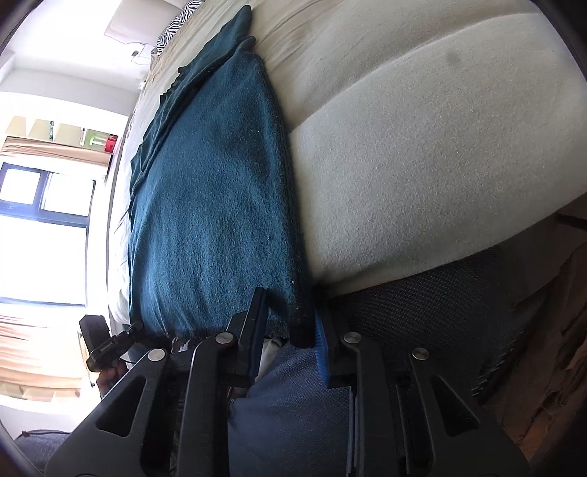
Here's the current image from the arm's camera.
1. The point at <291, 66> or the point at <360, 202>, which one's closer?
point at <360, 202>
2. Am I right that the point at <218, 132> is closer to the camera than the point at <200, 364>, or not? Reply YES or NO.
NO
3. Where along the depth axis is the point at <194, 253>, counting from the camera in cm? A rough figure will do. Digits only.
23
